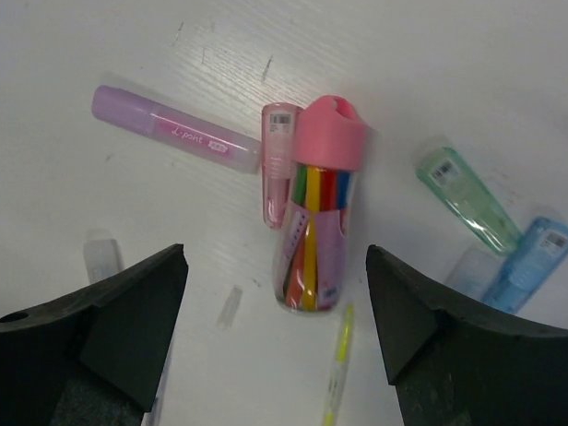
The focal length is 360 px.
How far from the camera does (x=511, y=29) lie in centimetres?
21.2

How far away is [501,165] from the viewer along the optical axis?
0.757ft

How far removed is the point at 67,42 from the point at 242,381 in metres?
0.286

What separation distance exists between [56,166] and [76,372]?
9.72 inches

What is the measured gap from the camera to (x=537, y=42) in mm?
212

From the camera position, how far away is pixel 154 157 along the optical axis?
0.261 m

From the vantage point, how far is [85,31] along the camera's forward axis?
246 mm

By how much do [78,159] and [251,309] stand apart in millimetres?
172

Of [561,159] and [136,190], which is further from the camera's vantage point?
[136,190]

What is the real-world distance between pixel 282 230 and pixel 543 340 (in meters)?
0.193

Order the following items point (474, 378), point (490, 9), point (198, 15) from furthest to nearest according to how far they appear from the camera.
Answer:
point (198, 15), point (490, 9), point (474, 378)

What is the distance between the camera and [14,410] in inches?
2.48

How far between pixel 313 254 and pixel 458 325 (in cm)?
14.8

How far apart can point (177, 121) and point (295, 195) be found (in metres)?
0.094

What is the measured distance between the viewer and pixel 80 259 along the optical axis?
29.1 cm

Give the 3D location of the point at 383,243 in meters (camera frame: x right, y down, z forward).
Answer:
(0.070, 0.022, 0.254)

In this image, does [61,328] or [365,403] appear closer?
[61,328]

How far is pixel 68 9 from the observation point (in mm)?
244

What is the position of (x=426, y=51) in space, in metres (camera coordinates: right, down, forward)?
(0.089, -0.101, 0.221)

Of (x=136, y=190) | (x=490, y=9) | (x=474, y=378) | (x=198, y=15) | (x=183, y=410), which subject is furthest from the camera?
(x=183, y=410)

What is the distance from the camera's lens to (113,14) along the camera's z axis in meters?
0.241

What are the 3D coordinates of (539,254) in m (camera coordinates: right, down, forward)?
(0.165, 0.027, 0.229)
